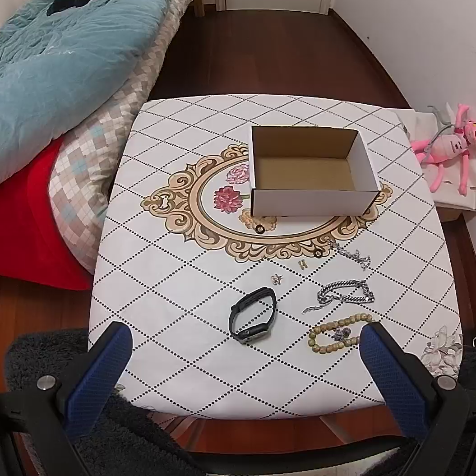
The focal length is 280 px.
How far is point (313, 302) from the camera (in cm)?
35.0
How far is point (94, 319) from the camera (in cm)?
33.7
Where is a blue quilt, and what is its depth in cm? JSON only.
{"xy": [44, 71], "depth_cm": 34.6}
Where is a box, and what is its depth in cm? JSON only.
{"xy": [305, 171], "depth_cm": 42.9}
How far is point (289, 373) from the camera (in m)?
0.314
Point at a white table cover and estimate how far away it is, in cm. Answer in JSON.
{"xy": [182, 251], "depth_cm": 37.8}
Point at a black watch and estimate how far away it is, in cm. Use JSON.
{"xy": [253, 332], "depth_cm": 30.5}
